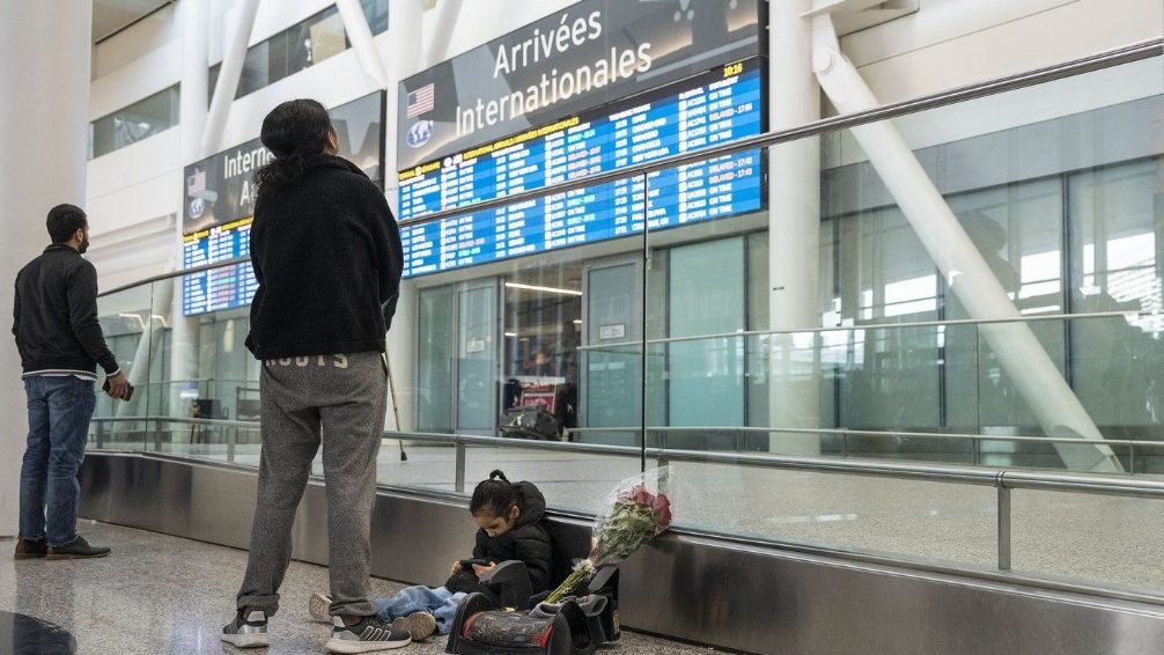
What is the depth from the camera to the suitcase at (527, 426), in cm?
367.8
